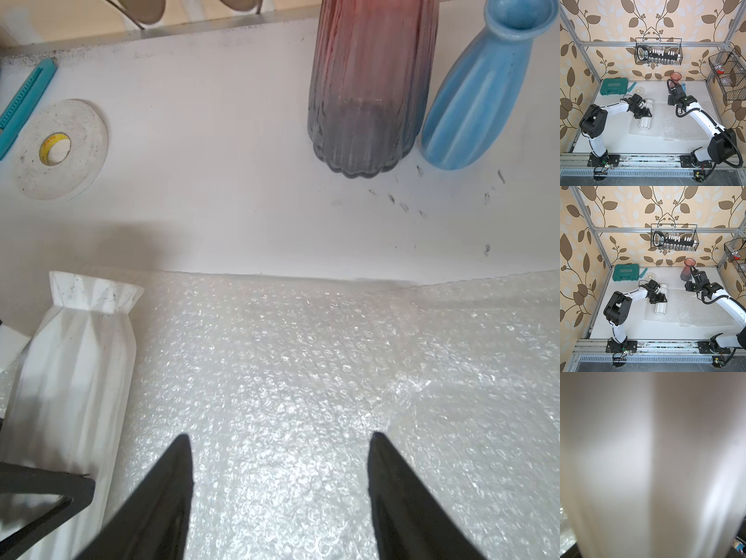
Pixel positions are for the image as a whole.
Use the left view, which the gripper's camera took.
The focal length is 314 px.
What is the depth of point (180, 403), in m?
0.288
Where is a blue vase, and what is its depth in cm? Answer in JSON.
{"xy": [475, 96], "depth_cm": 21.9}
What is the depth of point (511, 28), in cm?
18.5
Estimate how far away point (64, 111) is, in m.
0.394
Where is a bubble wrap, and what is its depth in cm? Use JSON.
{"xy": [304, 388], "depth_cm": 27.4}
